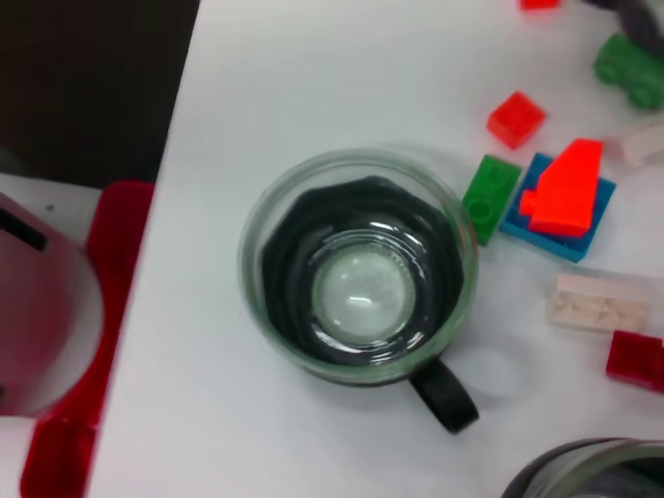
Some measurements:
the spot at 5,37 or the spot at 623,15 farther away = The spot at 5,37.
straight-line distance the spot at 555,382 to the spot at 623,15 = 140mm.
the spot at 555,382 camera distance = 227mm.
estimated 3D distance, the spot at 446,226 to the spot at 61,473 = 644mm.
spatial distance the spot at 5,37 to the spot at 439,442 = 697mm.
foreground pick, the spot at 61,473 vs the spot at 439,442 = The spot at 439,442.
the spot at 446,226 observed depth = 214mm.
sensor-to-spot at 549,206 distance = 221mm.
